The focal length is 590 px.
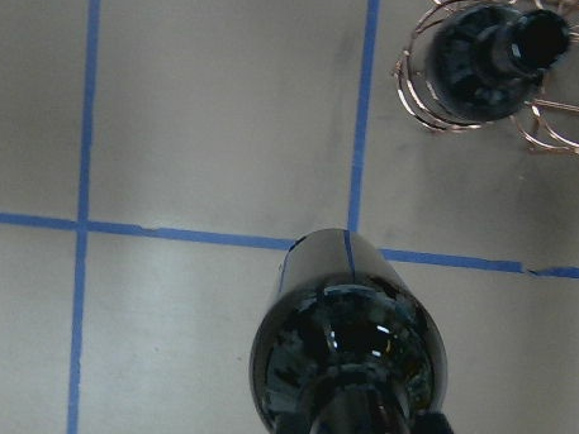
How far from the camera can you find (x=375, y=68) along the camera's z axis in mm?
508

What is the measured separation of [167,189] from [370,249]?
0.302 meters

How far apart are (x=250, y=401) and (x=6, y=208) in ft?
0.935

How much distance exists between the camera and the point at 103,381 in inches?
21.86

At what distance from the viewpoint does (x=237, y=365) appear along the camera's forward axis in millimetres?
542

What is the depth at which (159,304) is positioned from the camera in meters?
0.544

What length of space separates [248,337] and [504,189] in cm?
26.6

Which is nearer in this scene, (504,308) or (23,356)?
(504,308)

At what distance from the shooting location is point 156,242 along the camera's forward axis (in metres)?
0.539

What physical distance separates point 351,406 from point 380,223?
378 mm

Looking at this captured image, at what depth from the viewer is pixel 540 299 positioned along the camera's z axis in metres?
0.512

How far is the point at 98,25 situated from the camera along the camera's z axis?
1.727 feet

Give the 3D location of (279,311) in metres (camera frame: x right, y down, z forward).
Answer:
(-0.004, 0.034, 0.207)

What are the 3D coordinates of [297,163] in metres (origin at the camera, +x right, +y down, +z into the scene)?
(0.007, -0.047, 0.521)

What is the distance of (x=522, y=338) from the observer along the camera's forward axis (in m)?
0.517

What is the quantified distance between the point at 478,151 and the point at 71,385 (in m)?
0.431

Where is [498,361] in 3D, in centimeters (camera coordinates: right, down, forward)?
(19.0, 13.1, 52.1)

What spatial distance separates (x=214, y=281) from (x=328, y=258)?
304mm

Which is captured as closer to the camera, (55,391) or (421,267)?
(421,267)

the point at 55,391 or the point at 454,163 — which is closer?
the point at 454,163

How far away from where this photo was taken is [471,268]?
1.691ft
